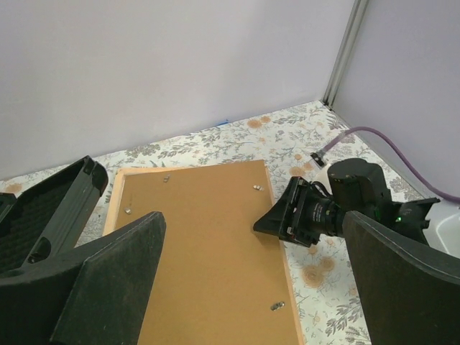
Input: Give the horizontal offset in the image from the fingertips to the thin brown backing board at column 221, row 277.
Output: left: 0.063 m
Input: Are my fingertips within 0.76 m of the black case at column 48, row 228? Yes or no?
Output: yes
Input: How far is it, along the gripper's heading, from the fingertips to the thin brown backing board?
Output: roughly 0.121 m
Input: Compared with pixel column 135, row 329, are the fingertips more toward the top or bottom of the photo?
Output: top
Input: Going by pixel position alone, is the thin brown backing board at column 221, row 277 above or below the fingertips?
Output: below
